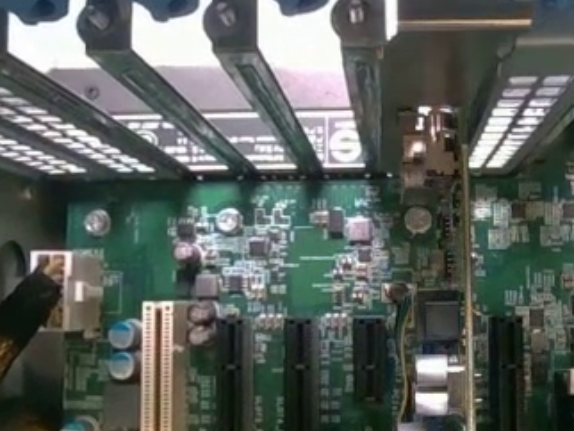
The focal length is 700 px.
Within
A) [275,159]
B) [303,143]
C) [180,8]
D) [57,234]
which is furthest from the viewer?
[57,234]

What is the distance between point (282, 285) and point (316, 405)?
0.038m

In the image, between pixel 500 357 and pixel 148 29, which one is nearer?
pixel 148 29

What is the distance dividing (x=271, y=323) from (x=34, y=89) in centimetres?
10.6

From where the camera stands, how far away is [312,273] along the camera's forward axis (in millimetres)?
218

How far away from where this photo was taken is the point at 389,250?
8.47 inches

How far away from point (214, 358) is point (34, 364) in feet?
0.173

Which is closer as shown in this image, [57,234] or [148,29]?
[148,29]

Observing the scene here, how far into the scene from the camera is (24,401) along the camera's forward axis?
0.684 ft

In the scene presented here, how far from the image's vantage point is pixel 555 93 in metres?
0.129

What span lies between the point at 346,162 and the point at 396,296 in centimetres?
4.4

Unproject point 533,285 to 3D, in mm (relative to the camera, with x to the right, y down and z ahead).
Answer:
(75, 21, 207)

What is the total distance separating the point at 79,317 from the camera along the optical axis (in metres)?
0.212

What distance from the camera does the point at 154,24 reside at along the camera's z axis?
0.117m

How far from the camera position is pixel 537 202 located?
21.0cm

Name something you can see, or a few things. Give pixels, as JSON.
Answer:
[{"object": "gpu", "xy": [467, 333]}]

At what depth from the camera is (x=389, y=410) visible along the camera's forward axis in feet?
0.685

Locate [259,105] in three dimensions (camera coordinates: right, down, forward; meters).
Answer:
(-0.005, -0.022, 0.144)
